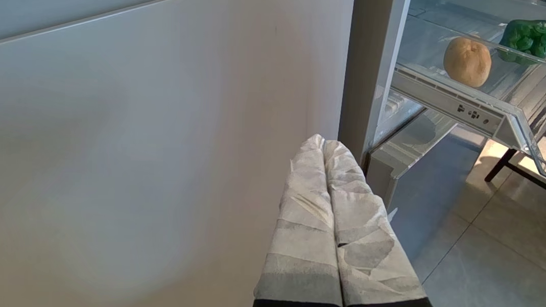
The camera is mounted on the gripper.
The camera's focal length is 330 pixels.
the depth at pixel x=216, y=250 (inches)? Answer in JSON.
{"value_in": 16}
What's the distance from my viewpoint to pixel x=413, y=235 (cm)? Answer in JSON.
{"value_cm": 90}
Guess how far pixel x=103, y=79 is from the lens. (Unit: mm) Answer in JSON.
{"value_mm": 230}
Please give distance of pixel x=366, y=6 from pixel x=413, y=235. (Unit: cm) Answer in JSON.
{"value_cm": 71}
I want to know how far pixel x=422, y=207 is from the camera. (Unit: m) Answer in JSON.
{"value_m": 0.77}
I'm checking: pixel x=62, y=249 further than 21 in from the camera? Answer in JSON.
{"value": false}
